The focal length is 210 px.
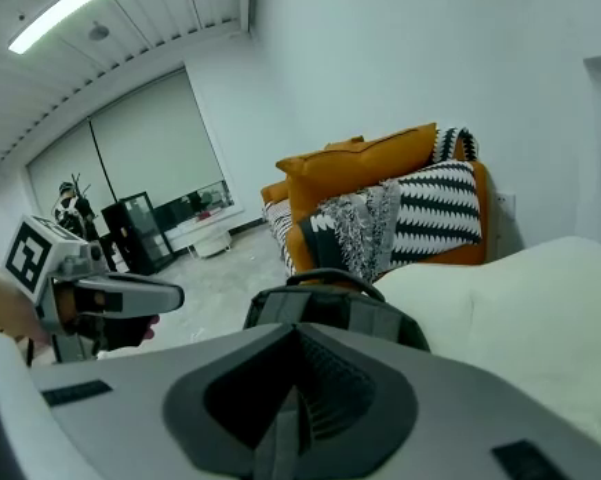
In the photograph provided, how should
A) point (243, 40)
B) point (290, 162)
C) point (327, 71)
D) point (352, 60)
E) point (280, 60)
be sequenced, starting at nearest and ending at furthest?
point (290, 162), point (352, 60), point (327, 71), point (280, 60), point (243, 40)

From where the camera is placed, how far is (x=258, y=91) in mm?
2500

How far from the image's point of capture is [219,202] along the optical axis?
2.951m

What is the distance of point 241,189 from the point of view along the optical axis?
2.850m

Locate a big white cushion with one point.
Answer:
[572,316]

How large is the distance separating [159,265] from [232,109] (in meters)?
2.387

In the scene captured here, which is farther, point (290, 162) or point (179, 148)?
point (179, 148)

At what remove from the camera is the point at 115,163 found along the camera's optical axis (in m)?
2.422

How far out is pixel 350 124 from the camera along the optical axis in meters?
1.253

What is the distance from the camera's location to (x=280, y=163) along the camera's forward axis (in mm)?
494

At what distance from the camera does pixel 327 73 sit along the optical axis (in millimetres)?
1215

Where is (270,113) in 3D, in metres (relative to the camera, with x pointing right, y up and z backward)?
(-0.420, 1.789, -2.622)

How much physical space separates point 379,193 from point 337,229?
0.143 metres

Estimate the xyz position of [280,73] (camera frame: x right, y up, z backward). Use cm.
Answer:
(-22.8, 192.9, -198.3)

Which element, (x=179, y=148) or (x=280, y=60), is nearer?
(x=280, y=60)

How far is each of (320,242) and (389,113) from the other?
34.34 inches

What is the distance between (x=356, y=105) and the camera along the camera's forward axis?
1113 mm

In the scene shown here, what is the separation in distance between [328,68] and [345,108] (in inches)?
13.03
